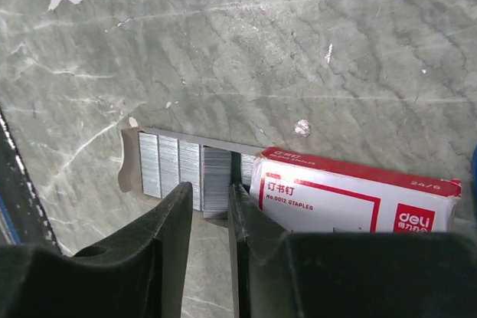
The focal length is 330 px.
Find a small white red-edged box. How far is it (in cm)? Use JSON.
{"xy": [321, 194], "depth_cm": 11.4}
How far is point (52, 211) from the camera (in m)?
0.256
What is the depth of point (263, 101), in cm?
13.9
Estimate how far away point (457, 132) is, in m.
0.106
